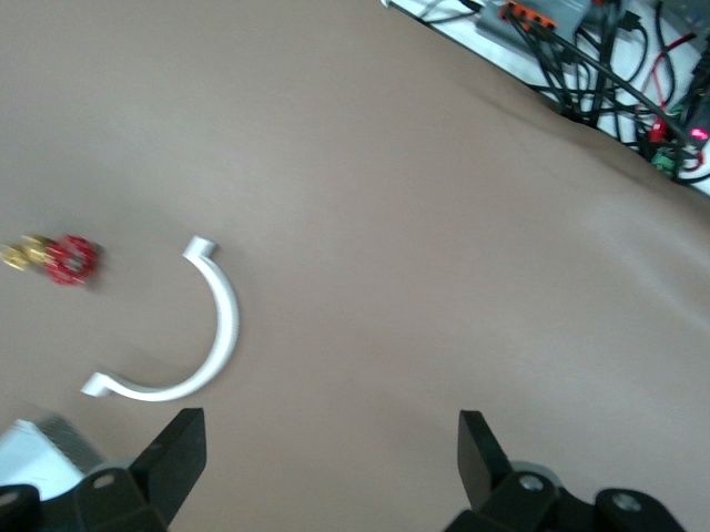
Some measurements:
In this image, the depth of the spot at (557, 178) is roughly 45.3 cm.
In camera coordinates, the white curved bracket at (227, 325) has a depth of 44.1 cm.
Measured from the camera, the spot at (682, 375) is 44.9 cm away.
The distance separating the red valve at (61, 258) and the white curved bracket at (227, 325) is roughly 17.0 cm.
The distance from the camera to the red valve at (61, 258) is 41.1 cm.
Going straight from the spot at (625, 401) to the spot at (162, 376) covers 49.0 cm.
